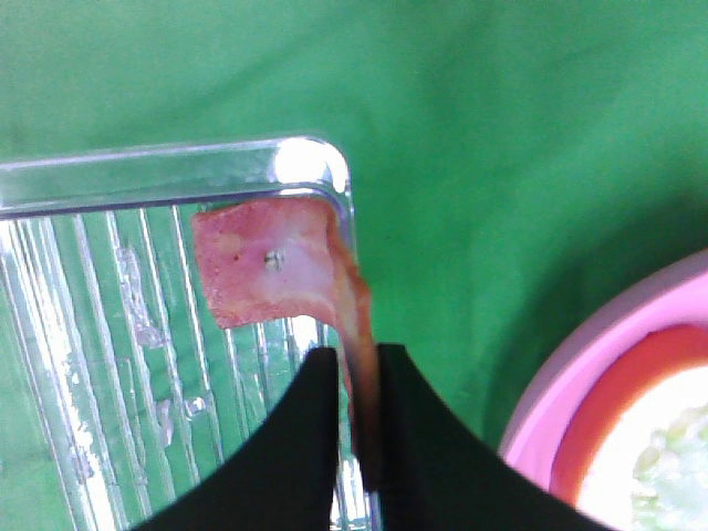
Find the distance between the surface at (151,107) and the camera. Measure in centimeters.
17.5 cm
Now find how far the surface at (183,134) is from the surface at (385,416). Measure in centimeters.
11.9 cm
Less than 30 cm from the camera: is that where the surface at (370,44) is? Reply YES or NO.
YES
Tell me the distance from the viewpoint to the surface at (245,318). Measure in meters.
0.189 m
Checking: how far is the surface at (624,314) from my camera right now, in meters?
0.156 m
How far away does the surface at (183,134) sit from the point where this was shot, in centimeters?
17.6 cm
